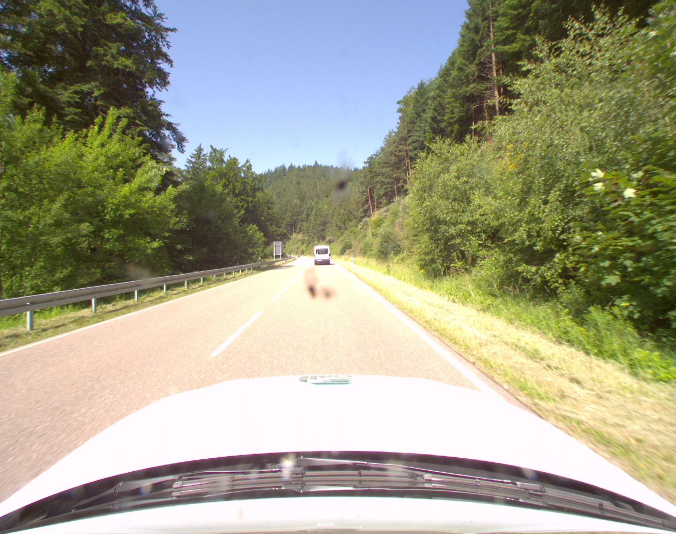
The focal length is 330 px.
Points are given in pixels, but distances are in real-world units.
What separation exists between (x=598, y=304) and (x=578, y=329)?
1276 mm

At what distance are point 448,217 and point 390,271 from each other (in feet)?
26.7

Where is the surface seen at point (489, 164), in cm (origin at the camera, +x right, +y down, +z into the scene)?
(578, -392, 1283)

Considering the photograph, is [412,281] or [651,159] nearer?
[651,159]

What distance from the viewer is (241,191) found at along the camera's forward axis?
227ft

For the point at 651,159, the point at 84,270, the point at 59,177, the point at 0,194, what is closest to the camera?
the point at 651,159

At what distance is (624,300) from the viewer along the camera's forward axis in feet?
17.9

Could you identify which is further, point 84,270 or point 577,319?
point 84,270

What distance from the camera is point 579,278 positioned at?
6.31 m

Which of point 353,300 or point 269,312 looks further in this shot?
point 353,300

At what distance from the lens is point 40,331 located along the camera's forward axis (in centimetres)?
663

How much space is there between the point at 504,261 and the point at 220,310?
7711 millimetres

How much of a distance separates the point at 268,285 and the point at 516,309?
11.4 metres

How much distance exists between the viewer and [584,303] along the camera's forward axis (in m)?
6.28

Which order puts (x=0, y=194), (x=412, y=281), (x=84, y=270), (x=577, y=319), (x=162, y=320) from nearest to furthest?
(x=577, y=319) → (x=162, y=320) → (x=0, y=194) → (x=84, y=270) → (x=412, y=281)

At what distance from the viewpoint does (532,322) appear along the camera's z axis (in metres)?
7.07

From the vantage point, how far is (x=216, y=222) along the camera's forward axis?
2694 centimetres

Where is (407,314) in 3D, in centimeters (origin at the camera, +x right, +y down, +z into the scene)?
(170, 114, 838)

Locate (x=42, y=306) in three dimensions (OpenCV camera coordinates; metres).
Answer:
(-6.36, 0.84, 6.84)

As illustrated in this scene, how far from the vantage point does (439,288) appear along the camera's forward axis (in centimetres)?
1248

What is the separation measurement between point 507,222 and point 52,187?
1371 cm

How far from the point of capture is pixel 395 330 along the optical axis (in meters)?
6.60

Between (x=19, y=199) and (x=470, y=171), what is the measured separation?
15869 mm
